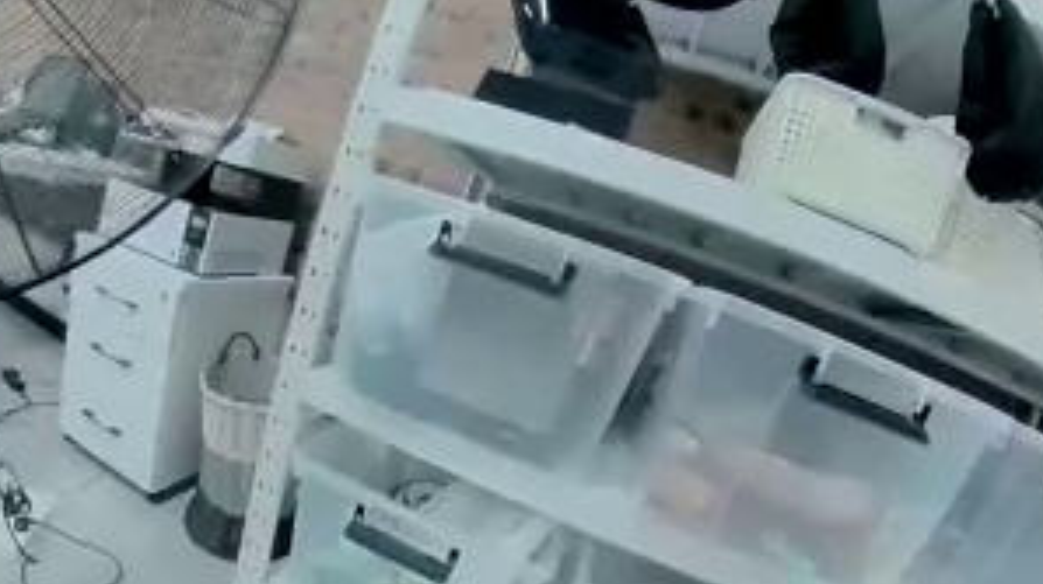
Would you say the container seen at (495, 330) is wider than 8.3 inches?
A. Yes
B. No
A
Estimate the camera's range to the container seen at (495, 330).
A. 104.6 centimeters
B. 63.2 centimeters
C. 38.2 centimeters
B
